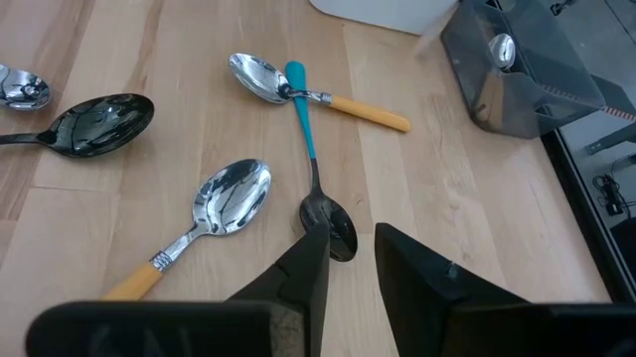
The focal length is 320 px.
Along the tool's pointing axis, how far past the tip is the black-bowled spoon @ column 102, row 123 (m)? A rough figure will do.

0.10m

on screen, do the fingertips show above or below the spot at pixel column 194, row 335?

above

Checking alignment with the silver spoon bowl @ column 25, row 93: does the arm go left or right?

left

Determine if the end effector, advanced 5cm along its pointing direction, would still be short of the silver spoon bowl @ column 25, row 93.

yep

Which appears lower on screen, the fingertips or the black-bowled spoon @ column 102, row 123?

the fingertips

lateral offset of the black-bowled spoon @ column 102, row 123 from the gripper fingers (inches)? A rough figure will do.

6in left

